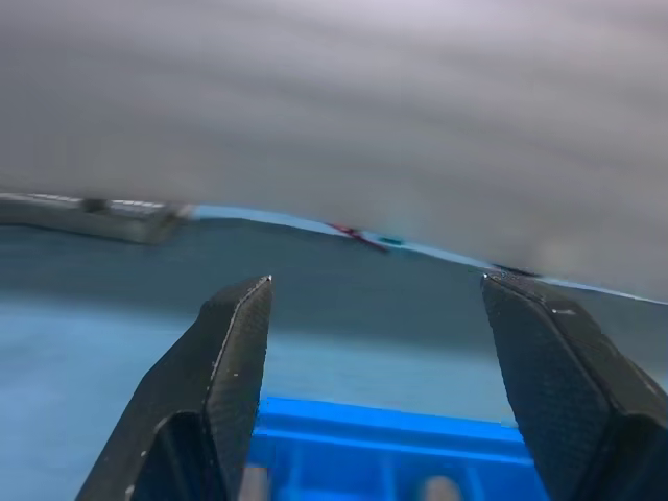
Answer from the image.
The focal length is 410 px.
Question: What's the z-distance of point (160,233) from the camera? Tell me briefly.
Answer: The z-distance from the camera to point (160,233) is 562 millimeters.

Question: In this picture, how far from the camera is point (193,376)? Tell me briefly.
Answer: The photo places point (193,376) at a depth of 65 millimeters.

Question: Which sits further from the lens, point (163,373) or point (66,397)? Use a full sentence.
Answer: In terms of distance to the camera, between point (66,397) and point (163,373) the larger belongs to point (66,397).

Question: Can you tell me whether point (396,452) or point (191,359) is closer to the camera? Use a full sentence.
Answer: Of point (396,452) and point (191,359), nearest the camera position is point (191,359).

